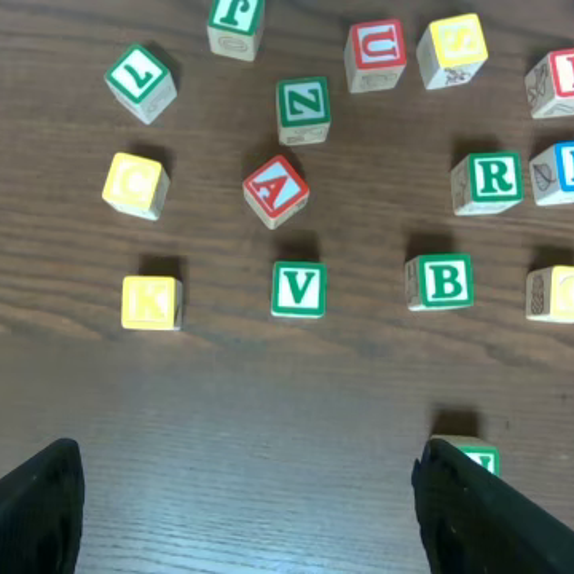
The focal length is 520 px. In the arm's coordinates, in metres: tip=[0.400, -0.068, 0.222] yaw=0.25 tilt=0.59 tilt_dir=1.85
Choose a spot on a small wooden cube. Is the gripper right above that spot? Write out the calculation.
Small wooden cube: at (565, 82)
Where the gripper would land: (248, 389)
Offset right in the image ≈ 0.186 m
Offset up in the image ≈ 0.183 m
Image right, in the arm's axes = (cos(yaw), sin(yaw)) = (cos(0.25), sin(0.25)) = (0.969, 0.247)
Image up, in the arm's axes = (-sin(yaw), cos(yaw)) = (-0.247, 0.969)
Move = offset right × image right + offset up × image up = 0.186 × (0.969, 0.247) + 0.183 × (-0.247, 0.969) = (0.135, 0.223) m
Target = tip + move = (0.400, -0.068) + (0.135, 0.223) = (0.535, 0.155) m
Length of the move = √(0.135² + 0.223²) = 0.261 m
Lined up (within 0.02 m)? 0.261 ≥ 0.02, so no
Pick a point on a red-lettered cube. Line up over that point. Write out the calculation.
Red-lettered cube: at (278, 192)
Where the gripper would land: (248, 389)
Offset right in the image ≈ 0.016 m
Offset up in the image ≈ 0.117 m
Image right, in the arm's axes = (cos(yaw), sin(yaw)) = (cos(0.25), sin(0.25)) = (0.969, 0.247)
Image up, in the arm's axes = (-sin(yaw), cos(yaw)) = (-0.247, 0.969)
Move = offset right × image right + offset up × image up = 0.016 × (0.969, 0.247) + 0.117 × (-0.247, 0.969) = (-0.013, 0.117) m
Target = tip + move = (0.400, -0.068) + (-0.013, 0.117) = (0.387, 0.049) m
Length of the move = √((-0.013)² + 0.117²) = 0.118 m
Lined up to begin with (within 0.02 m)? 0.118 ≥ 0.02, so no
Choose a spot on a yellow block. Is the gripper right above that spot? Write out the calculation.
Yellow block: at (458, 39)
Where the gripper would land: (248, 389)
Offset right in the image ≈ 0.124 m
Offset up in the image ≈ 0.210 m
Image right, in the arm's axes = (cos(yaw), sin(yaw)) = (cos(0.25), sin(0.25)) = (0.969, 0.247)
Image up, in the arm's axes = (-sin(yaw), cos(yaw)) = (-0.247, 0.969)
Move = offset right × image right + offset up × image up = 0.124 × (0.969, 0.247) + 0.210 × (-0.247, 0.969) = (0.068, 0.234) m
Target = tip + move = (0.400, -0.068) + (0.068, 0.234) = (0.468, 0.166) m
Length of the move = √(0.068² + 0.234²) = 0.244 m
Lined up (within 0.02 m)? 0.244 ≥ 0.02, so no
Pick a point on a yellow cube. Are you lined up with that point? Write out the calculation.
Yellow cube: at (150, 303)
Where the gripper would land: (248, 389)
Offset right in the image ≈ -0.056 m
Offset up in the image ≈ 0.050 m
Image right, in the arm's axes = (cos(yaw), sin(yaw)) = (cos(0.25), sin(0.25)) = (0.969, 0.247)
Image up, in the arm's axes = (-sin(yaw), cos(yaw)) = (-0.247, 0.969)
Move = offset right × image right + offset up × image up = -0.056 × (0.969, 0.247) + 0.050 × (-0.247, 0.969) = (-0.067, 0.035) m
Target = tip + move = (0.400, -0.068) + (-0.067, 0.035) = (0.333, -0.033) m
Length of the move = √((-0.067)² + 0.035²) = 0.076 m
Lined up (within 0.02 m)? 0.076 ≥ 0.02, so no
